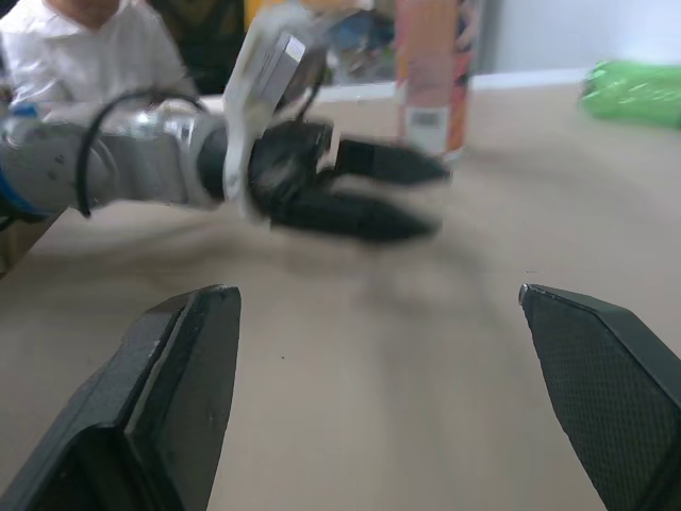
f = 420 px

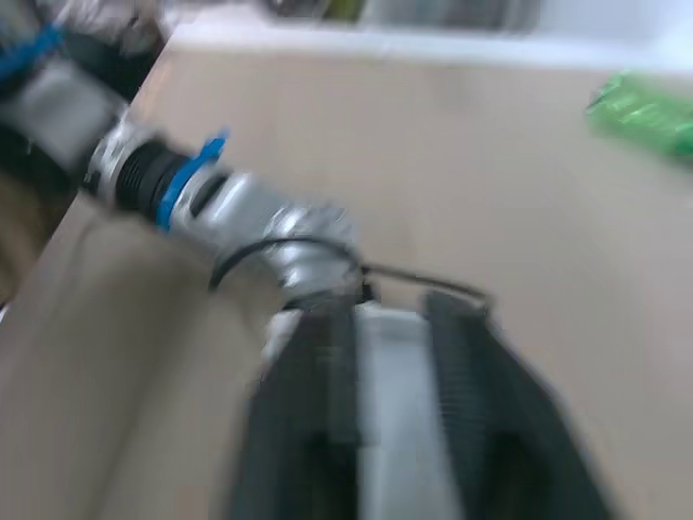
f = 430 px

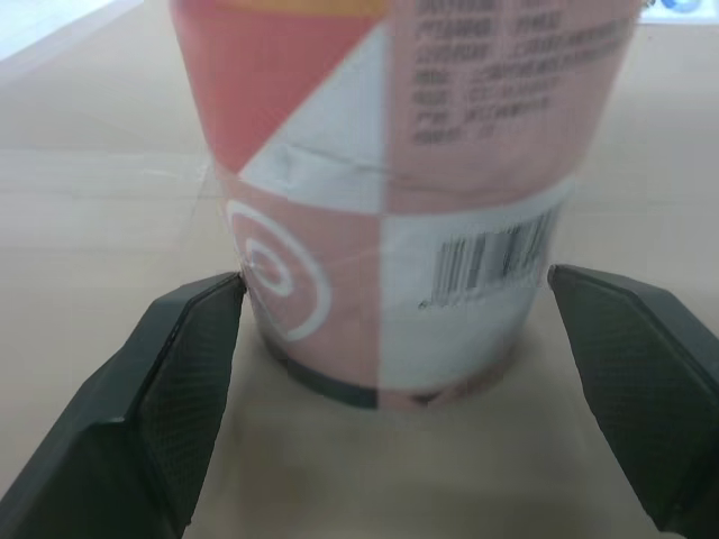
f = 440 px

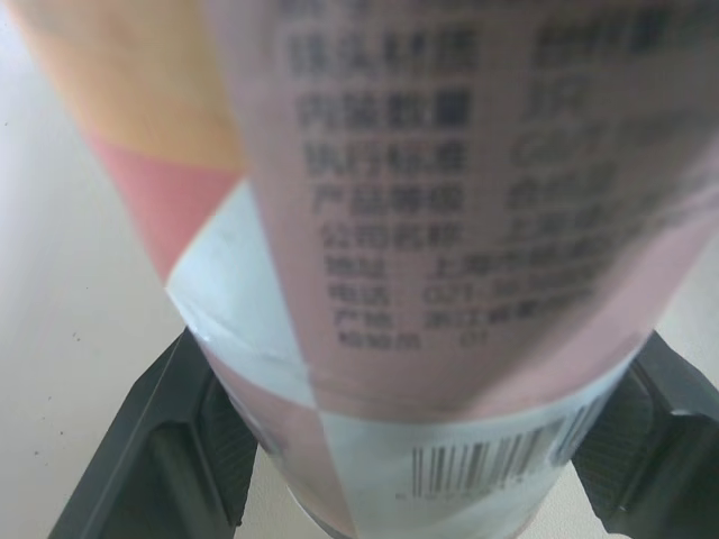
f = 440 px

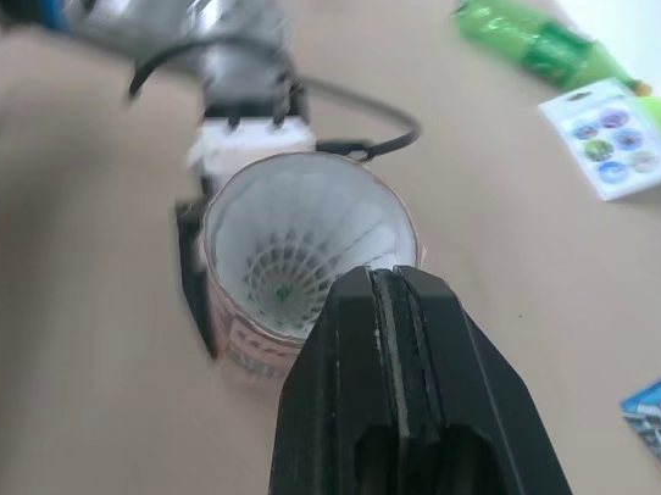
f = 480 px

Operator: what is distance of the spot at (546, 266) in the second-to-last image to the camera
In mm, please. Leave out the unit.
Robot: 45
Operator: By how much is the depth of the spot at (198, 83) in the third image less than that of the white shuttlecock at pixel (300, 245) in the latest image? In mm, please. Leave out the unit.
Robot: 106
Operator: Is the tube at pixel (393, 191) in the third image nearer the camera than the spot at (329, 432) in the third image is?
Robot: yes
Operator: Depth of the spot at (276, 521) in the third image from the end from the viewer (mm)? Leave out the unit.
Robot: 79
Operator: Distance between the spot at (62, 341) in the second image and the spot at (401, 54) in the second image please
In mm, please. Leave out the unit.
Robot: 519
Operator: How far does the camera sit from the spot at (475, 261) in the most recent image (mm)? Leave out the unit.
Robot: 350
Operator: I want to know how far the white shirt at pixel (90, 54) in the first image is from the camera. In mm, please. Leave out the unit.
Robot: 920
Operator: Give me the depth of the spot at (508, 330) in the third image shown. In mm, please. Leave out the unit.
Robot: 89
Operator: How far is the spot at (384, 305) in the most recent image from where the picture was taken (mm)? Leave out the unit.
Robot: 74
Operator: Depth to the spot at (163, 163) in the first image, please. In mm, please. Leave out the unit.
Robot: 251
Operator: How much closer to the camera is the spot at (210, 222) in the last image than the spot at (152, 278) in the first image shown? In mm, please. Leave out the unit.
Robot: 115
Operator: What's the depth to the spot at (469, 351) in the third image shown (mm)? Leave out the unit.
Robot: 86
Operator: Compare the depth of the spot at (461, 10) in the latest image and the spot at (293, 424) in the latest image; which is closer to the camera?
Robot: spot at (293, 424) in the latest image
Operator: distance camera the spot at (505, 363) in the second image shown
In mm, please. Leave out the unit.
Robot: 73
